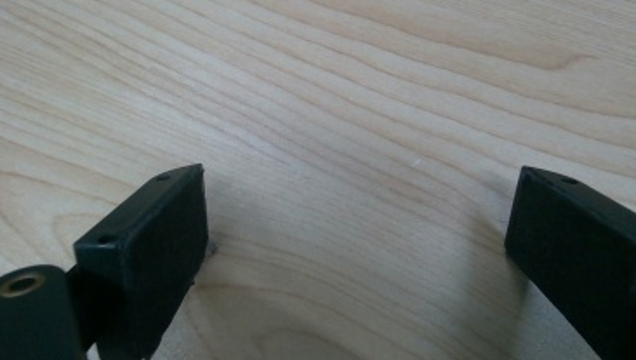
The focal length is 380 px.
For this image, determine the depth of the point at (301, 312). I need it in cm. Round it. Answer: 9 centimeters
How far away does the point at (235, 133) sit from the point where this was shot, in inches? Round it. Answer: 5 inches
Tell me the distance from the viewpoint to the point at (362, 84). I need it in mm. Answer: 126 millimeters
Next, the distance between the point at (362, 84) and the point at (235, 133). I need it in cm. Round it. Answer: 5 centimeters
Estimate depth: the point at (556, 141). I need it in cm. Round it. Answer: 12 centimeters
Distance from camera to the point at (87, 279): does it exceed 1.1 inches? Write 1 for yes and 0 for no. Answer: 1
